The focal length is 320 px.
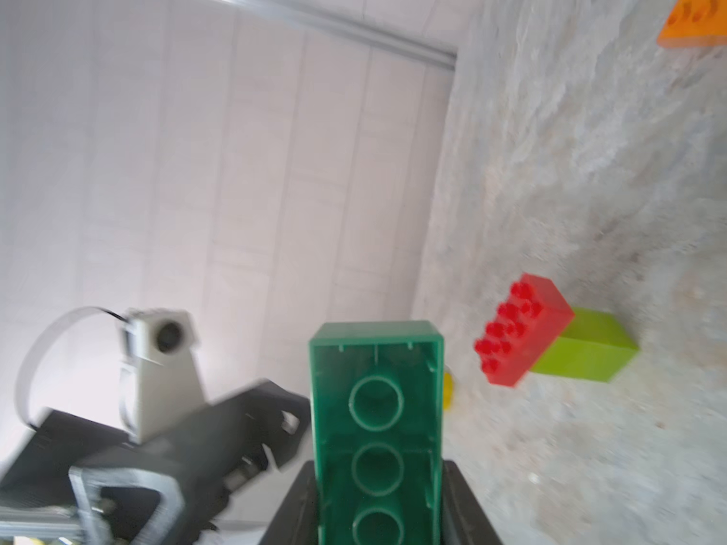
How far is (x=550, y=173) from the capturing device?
30.3 centimetres

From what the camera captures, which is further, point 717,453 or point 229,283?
point 229,283

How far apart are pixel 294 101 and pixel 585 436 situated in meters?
0.697

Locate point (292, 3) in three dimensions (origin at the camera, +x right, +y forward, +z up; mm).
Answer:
(-132, 641, 471)

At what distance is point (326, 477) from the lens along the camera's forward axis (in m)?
0.079

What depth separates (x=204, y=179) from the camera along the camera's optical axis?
67.1cm

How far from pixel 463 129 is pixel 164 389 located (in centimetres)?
54.5

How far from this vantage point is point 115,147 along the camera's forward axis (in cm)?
64.8

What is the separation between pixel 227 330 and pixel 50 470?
1.574 ft

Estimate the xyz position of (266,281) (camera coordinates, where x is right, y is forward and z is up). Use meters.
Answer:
(-0.207, 0.706, -0.021)

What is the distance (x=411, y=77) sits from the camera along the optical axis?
0.701 metres

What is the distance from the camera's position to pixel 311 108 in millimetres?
685

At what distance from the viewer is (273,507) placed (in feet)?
2.441

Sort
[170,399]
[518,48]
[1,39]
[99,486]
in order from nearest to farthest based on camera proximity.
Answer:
[99,486] → [170,399] → [518,48] → [1,39]

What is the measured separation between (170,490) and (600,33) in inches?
17.14

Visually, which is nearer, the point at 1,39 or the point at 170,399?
the point at 170,399

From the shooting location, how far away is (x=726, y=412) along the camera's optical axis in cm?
14.4

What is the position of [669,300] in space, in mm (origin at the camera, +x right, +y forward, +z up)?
(177, 178, -15)

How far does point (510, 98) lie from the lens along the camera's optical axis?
1.324 feet

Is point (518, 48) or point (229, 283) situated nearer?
point (518, 48)

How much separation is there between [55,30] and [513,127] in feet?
2.620

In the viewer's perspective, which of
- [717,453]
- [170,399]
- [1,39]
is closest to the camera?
[717,453]

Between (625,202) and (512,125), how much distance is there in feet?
0.682
